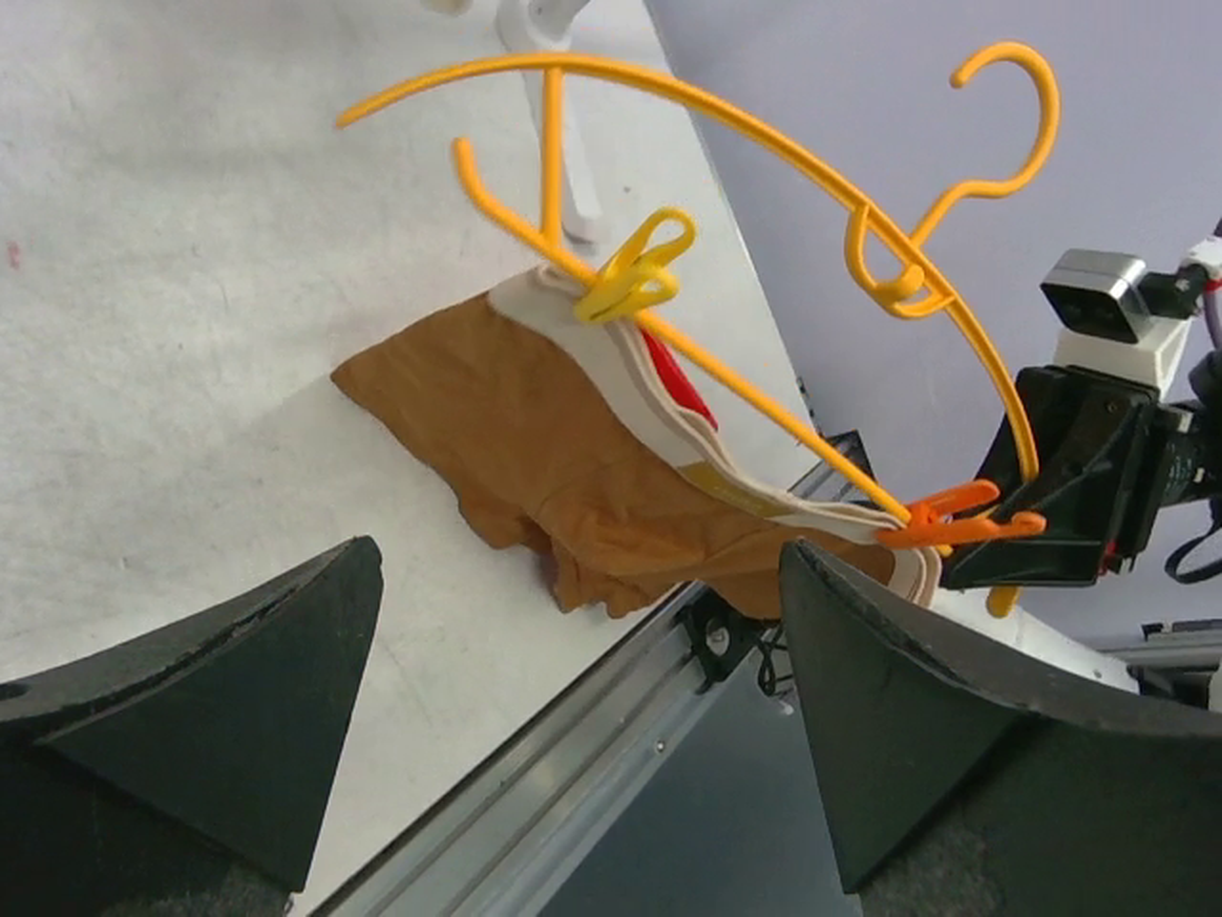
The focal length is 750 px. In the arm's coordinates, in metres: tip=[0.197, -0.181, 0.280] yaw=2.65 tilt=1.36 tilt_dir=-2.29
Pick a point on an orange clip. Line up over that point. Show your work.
Orange clip: at (930, 526)
Going straight down, the gripper lands at: (155, 657)
Gap right in the picture ≈ 0.236 m
Gap up in the picture ≈ 0.064 m
Picture right, in the arm's axes = (cos(yaw), sin(yaw)) = (cos(2.65), sin(2.65)) = (-0.882, 0.472)
Picture up, in the arm's axes = (-sin(yaw), cos(yaw)) = (-0.472, -0.882)
Move = gap right · picture right + gap up · picture up = 0.236 · (-0.882, 0.472) + 0.064 · (-0.472, -0.882) = (-0.238, 0.055) m
Target = tip + move = (0.197, -0.181) + (-0.238, 0.055) = (-0.041, -0.126) m
Distance to move = √((-0.238)² + 0.055²) = 0.244 m
Lined up before moving (within 0.02 m)? 0.244 ≥ 0.02, so no
